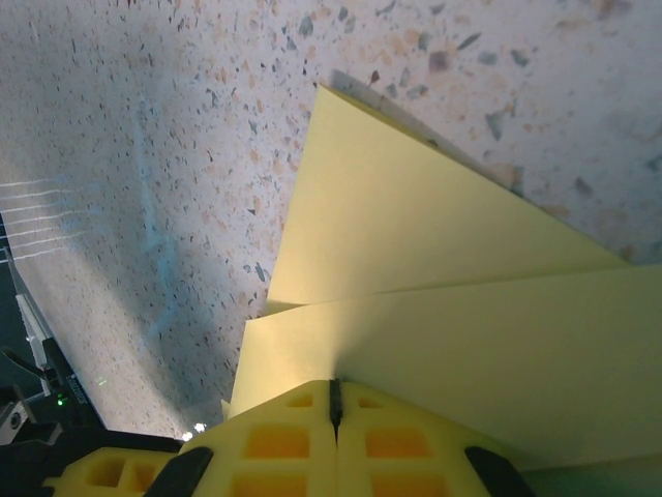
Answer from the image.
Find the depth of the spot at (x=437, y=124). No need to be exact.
6cm
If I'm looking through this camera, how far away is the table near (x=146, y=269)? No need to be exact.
17cm
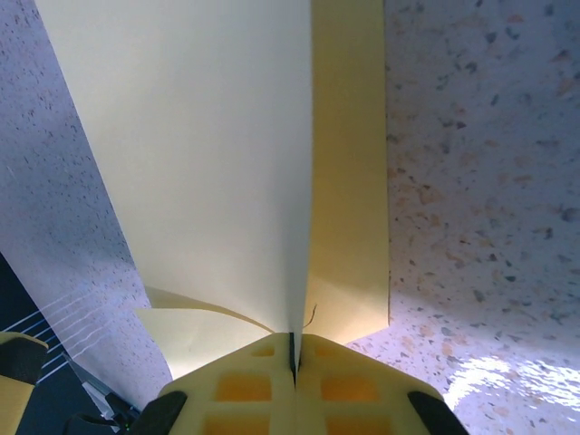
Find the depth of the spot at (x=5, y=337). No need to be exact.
16cm
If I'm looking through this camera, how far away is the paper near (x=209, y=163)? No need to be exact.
9cm
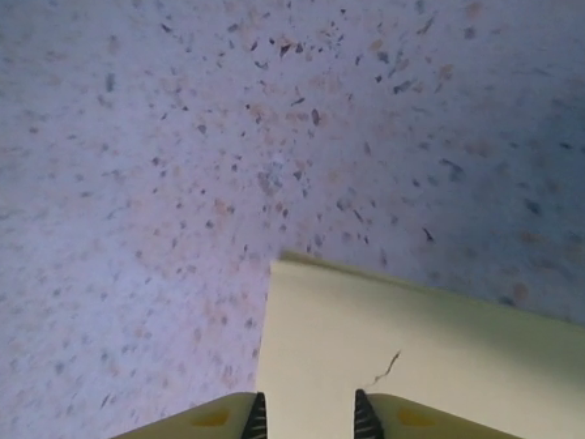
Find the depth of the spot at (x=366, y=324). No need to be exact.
12cm
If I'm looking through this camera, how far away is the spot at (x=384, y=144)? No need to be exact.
12cm
